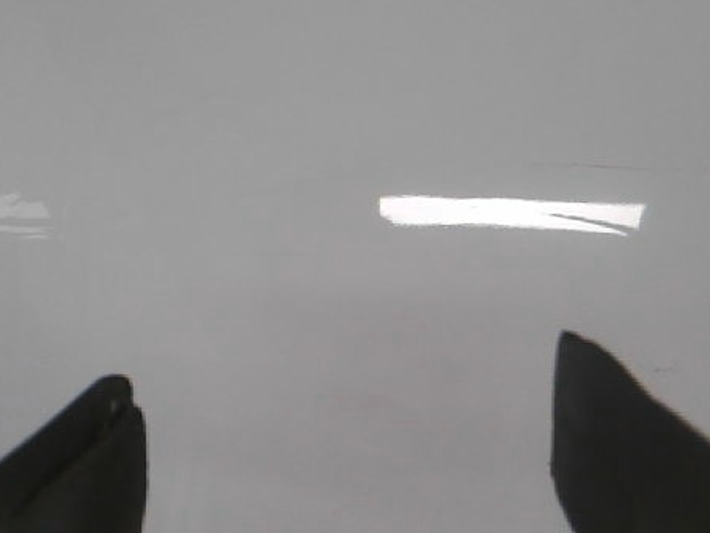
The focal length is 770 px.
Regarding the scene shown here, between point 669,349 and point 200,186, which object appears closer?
point 669,349

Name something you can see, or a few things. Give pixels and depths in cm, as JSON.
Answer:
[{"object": "bare board", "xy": [343, 43], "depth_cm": 40.2}]

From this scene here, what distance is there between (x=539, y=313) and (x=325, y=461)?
13.3cm

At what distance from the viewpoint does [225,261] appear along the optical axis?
16.22 inches

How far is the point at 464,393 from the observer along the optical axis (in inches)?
15.70

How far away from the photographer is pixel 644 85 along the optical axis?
0.385 m

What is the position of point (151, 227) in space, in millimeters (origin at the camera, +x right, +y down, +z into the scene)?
(-110, -21, 416)

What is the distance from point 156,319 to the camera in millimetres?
417

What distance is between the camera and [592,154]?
0.389 meters

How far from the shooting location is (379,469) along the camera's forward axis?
0.404 metres

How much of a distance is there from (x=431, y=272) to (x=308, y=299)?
0.066 m

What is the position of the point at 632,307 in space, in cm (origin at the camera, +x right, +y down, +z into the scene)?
(13.6, 2.0, 38.9)

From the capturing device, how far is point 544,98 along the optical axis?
391 millimetres

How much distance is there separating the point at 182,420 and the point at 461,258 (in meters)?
0.169

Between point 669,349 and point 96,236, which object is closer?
point 669,349

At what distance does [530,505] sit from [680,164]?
0.603ft

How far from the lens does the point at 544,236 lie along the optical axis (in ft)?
1.289

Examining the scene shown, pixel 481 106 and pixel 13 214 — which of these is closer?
pixel 481 106
